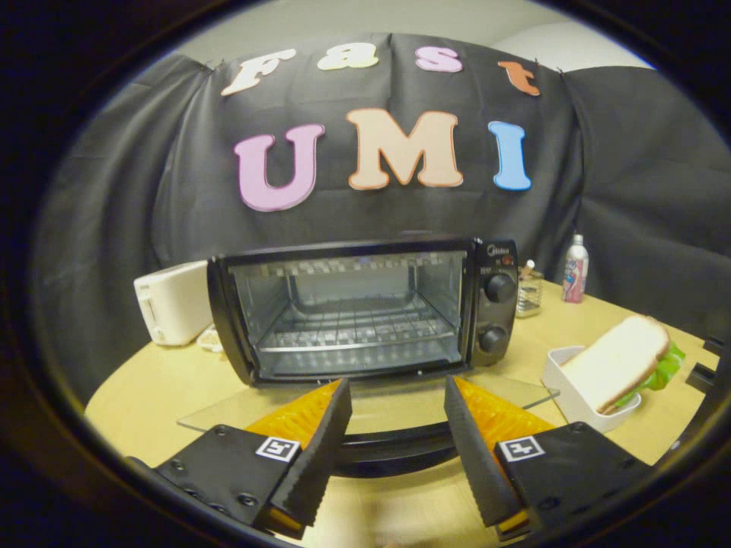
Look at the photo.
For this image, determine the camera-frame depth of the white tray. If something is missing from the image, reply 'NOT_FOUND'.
approx. 17.8 centimeters
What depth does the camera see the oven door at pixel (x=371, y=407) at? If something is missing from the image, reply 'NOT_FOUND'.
approx. 24.5 centimeters
